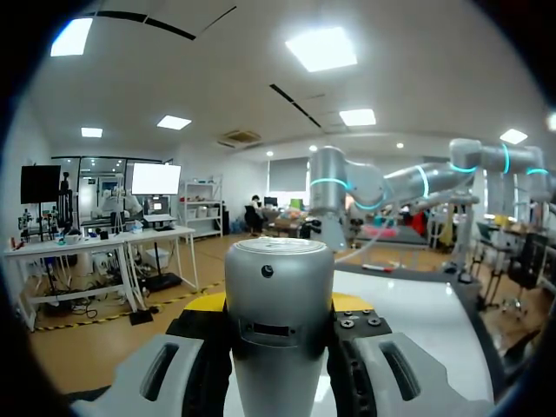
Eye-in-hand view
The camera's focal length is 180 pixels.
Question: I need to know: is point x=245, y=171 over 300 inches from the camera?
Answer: No

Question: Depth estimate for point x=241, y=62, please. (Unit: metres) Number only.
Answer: 1.513

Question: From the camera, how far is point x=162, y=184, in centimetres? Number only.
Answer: 178.9

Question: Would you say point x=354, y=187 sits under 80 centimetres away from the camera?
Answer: Yes

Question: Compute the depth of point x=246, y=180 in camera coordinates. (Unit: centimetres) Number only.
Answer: 568.6

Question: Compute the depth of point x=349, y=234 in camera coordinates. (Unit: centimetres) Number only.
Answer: 428.6

